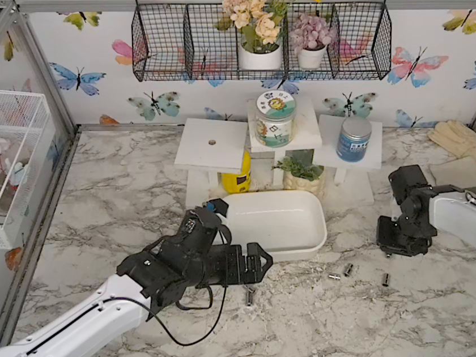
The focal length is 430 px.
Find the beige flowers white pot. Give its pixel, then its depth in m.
(259, 46), 0.943 m
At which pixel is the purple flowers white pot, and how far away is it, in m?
(310, 35), 0.912 m
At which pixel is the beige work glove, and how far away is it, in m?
(458, 136), 1.205 m
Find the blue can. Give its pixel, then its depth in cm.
(355, 132), 89.9 cm
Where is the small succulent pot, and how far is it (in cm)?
(298, 177), 99.6 cm
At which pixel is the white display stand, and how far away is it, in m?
(216, 156), 0.964 m
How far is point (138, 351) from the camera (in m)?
0.850
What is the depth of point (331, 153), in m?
0.965
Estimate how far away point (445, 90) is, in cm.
117.5
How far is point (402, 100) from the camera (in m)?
1.185
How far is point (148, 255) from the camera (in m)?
0.608
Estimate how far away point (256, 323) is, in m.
0.883
